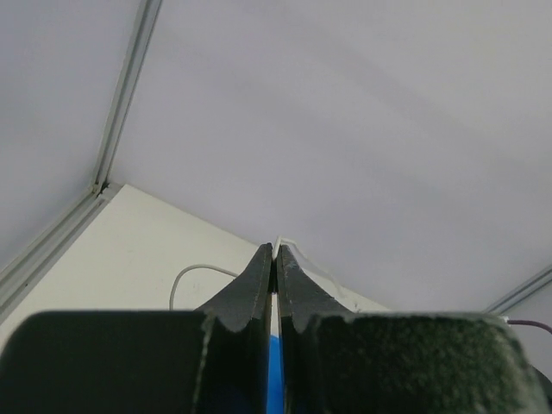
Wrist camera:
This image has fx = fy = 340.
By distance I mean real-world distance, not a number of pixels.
What distance separates the spot at pixel (119, 159) from the spot at pixel (21, 62)?
Answer: 462 millimeters.
Determine whether the spot at pixel (368, 25) is positioned farther from the camera than the spot at pixel (395, 197). (yes/no)
Answer: No.
whats closer to the camera the spot at pixel (319, 282) or the spot at pixel (289, 135)
Answer: The spot at pixel (289, 135).
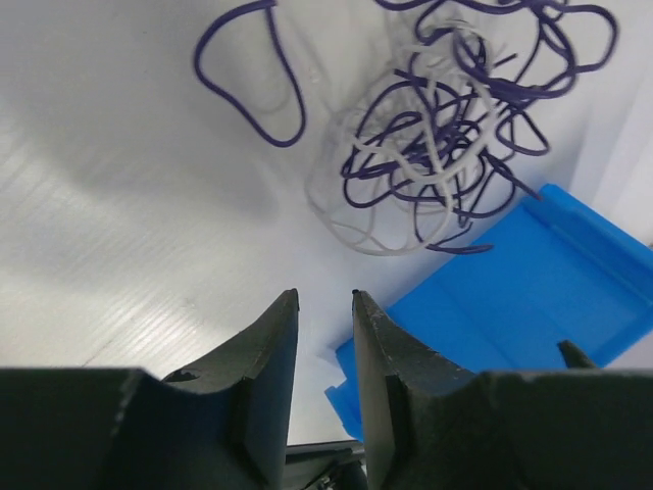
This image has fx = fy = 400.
What distance separates the spot at pixel (473, 49) from the spot at pixel (330, 334)?
Answer: 190 millimeters.
Determine whether the spot at pixel (213, 234) is positioned farther from the camera than the spot at pixel (540, 194). (yes/no)
Answer: No.
whats closer to the camera the spot at pixel (330, 334) or the spot at pixel (247, 145)
Answer: The spot at pixel (247, 145).
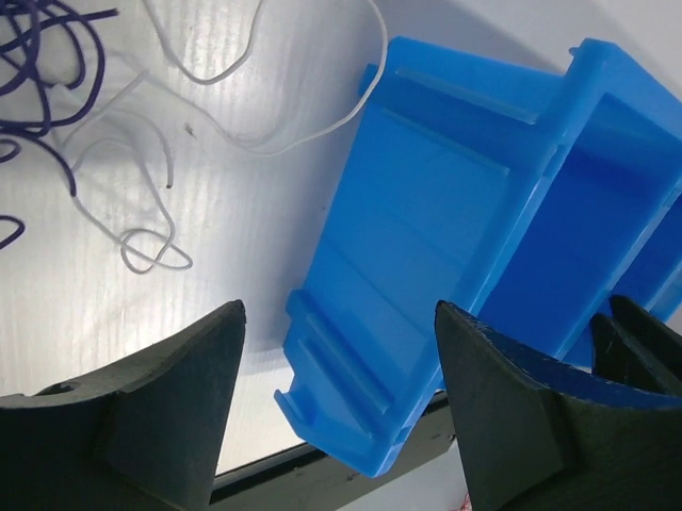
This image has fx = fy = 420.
What distance separates the spot at pixel (539, 301) from the spot at pixel (389, 302)?
Answer: 136 millimeters.
Determine whether the spot at pixel (223, 308) is positioned farther from the camera than the spot at pixel (582, 153). (yes/no)
Answer: No.
whats closer to the camera the spot at pixel (42, 88) or the spot at pixel (335, 246)
Answer: The spot at pixel (42, 88).
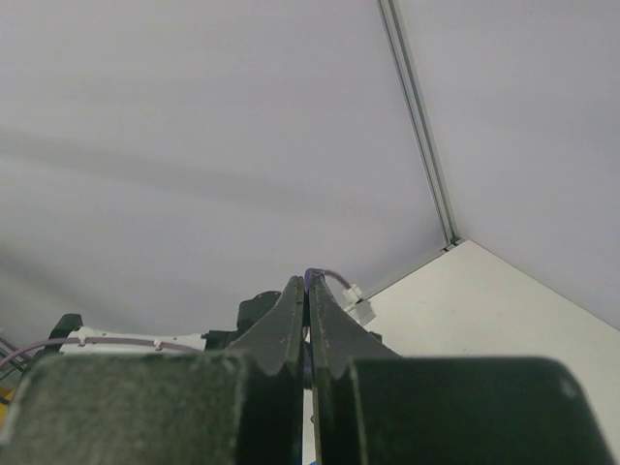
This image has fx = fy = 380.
What distance separates the spot at pixel (244, 59) from the spot at pixel (121, 103)?
Answer: 237 millimeters.
whats closer to the camera the spot at pixel (242, 277) or the spot at pixel (523, 147)
Answer: The spot at pixel (523, 147).
